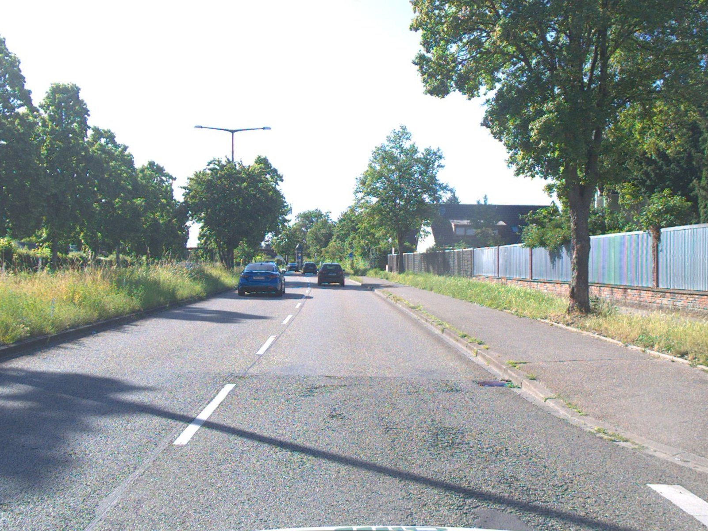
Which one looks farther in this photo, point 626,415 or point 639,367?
point 639,367

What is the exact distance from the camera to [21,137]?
46.4 meters

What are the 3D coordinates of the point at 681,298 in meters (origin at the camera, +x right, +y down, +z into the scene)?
(8.59, 0.82, 18.78)

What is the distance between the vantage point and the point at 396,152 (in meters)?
59.0

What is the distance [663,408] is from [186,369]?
6294 millimetres

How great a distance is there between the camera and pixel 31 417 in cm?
705

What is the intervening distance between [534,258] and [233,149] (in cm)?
3411

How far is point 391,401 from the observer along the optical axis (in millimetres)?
8180

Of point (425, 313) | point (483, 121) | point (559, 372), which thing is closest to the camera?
point (559, 372)

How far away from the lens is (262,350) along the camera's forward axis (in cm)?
1252

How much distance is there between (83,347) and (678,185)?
18247 mm

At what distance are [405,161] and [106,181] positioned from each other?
29.6m

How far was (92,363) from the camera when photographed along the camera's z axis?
10.8 m

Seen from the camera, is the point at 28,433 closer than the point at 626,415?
Yes

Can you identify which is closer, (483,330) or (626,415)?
(626,415)

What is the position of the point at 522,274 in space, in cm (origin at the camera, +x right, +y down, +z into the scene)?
(807, 39, 3424)

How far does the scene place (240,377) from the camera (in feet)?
32.1

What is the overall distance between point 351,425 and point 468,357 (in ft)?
18.7

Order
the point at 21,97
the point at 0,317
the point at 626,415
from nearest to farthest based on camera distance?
the point at 626,415 → the point at 0,317 → the point at 21,97

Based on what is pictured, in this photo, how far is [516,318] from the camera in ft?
60.6

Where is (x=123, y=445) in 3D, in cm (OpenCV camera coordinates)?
(-193, 144, 600)

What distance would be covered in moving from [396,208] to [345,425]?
49.7 metres

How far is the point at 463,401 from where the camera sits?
8.37 metres
